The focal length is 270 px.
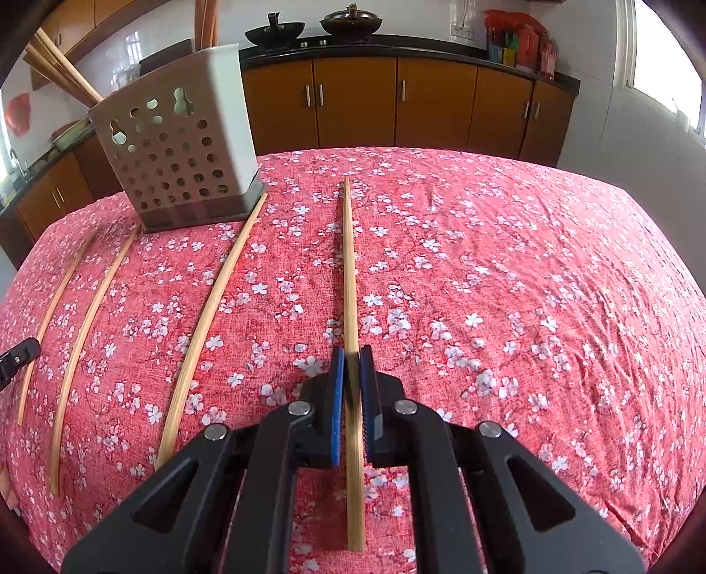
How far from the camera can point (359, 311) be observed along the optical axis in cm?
14.5

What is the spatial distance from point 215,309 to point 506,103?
1566 millimetres

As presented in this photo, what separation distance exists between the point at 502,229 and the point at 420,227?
7.2cm

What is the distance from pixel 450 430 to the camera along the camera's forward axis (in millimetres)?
68

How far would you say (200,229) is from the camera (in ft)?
0.660

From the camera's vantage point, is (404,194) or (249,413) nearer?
(249,413)

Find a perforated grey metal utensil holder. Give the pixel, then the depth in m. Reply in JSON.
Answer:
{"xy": [185, 146], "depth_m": 0.149}

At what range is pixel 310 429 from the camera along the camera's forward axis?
0.231 ft

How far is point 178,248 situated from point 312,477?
191 mm

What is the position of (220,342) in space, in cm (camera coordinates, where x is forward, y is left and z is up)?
(13.3, 7.1, -3.0)

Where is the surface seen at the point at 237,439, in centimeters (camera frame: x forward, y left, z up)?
(6.6, 3.4, -4.5)

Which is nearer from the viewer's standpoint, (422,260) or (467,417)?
(467,417)

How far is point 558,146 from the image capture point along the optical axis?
1165mm

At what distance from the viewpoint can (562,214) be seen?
0.216 metres

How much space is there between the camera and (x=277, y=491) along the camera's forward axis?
1.74 inches

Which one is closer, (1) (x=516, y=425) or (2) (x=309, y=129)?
(1) (x=516, y=425)

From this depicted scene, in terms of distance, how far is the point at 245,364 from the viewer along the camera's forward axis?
125 millimetres

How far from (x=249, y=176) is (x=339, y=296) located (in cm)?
12.9
